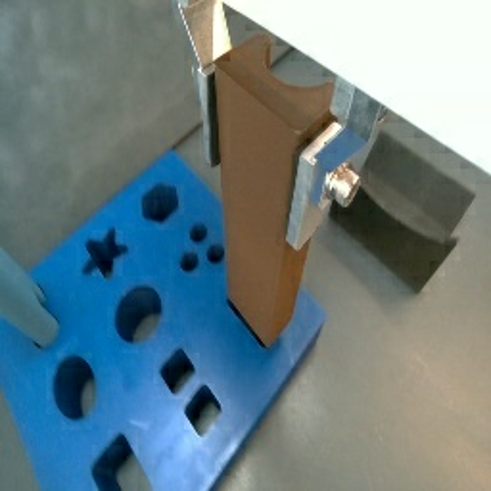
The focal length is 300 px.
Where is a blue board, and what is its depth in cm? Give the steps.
Position in the image: (185, 397)
Opposite edges: (47, 257), (235, 454)
Span in the image = √((235 - 47)² + (454 - 257)²) = 272 px
True span ≈ 23.1 cm
Depth = focal length × true span / span in the image = 300 × 23.1 / 272 = 25.5 cm
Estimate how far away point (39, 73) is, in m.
0.34
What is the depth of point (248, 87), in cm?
11.8
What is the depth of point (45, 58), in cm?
33.9
